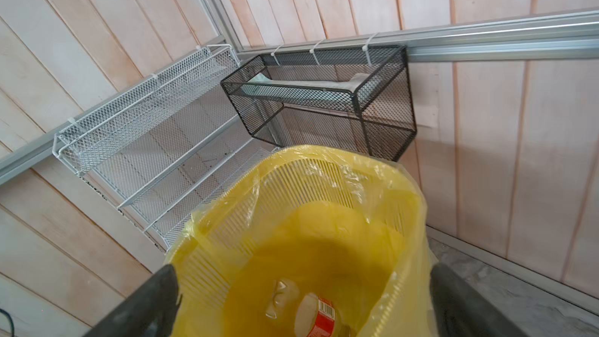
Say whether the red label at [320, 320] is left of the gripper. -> no
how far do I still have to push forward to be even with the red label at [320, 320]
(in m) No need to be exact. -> 0.17
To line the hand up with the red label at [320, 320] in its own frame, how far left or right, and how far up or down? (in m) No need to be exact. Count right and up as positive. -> (0.03, -0.33)
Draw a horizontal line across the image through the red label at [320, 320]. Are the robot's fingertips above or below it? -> above
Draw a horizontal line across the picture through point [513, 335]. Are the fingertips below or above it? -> above
